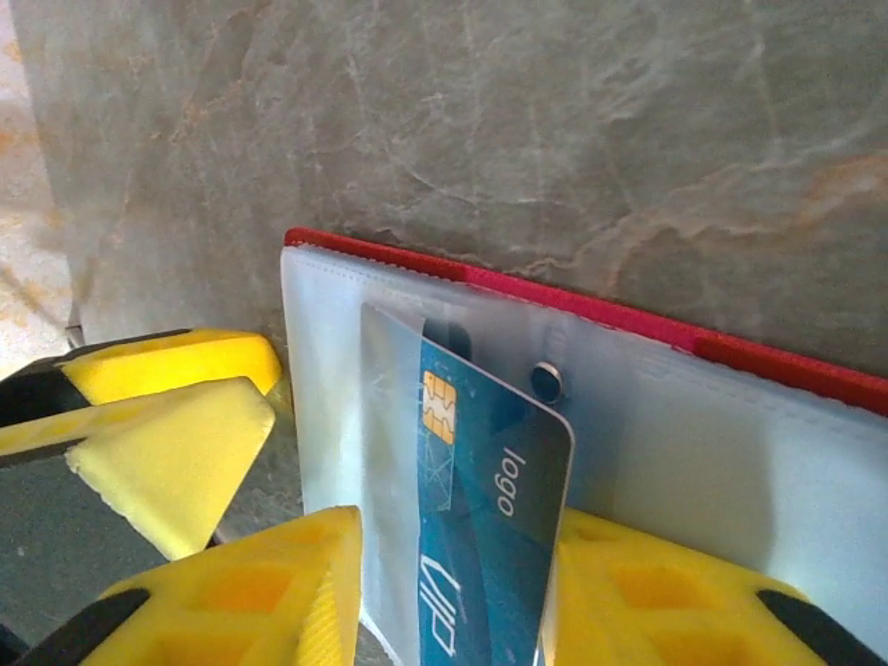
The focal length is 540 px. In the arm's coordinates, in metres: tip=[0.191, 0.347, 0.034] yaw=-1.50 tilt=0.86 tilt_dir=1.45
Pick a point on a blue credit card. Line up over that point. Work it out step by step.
Blue credit card: pixel (484, 541)
Spot straight below the gripper: (455, 530)
Error right in the image: about 0.007 m
Error up in the image: about 0.001 m
Image right, in the arm's axes = (cos(yaw), sin(yaw)) = (cos(-1.50), sin(-1.50)) = (0.071, -0.997)
Image up, in the arm's axes = (-sin(yaw), cos(yaw)) = (0.997, 0.071)
Move = error right * image right + error up * image up = 0.007 * (0.071, -0.997) + 0.001 * (0.997, 0.071) = (0.001, -0.007) m
Target = tip + move = (0.191, 0.347) + (0.001, -0.007) = (0.192, 0.340) m
Distance to move = sqrt(0.001^2 + (-0.007)^2) = 0.007 m
Already lined up (within 0.02 m)? 0.007 < 0.02, so yes
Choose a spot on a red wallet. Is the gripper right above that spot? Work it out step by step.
Red wallet: pixel (790, 365)
Spot straight below the gripper: (455, 530)
Error right in the image: about 0.041 m
Error up in the image: about 0.037 m
Image right, in the arm's axes = (cos(yaw), sin(yaw)) = (cos(-1.50), sin(-1.50)) = (0.071, -0.997)
Image up, in the arm's axes = (-sin(yaw), cos(yaw)) = (0.997, 0.071)
Move = error right * image right + error up * image up = 0.041 * (0.071, -0.997) + 0.037 * (0.997, 0.071) = (0.040, -0.038) m
Target = tip + move = (0.191, 0.347) + (0.040, -0.038) = (0.231, 0.309) m
Distance to move = sqrt(0.040^2 + (-0.038)^2) = 0.055 m
Lined up (within 0.02 m)? 0.055 >= 0.02, so no
